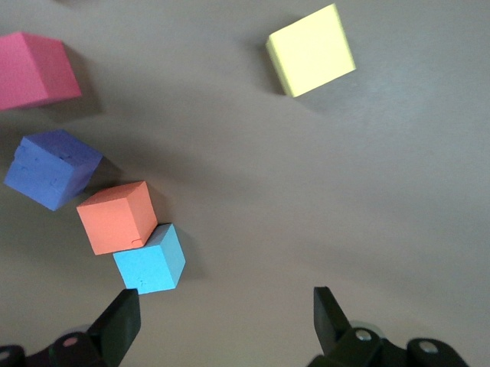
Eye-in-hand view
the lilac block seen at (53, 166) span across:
8.0 cm
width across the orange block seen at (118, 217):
8.0 cm
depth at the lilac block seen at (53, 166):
30.8 cm
